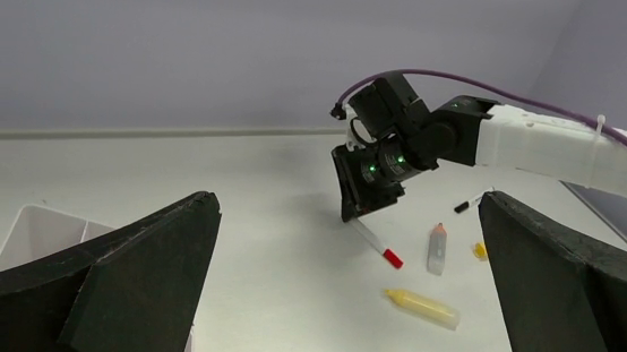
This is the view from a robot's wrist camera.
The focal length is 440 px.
tool tip to the white box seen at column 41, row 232 along axis	11.1 cm
the white box left-right relation to gripper	left
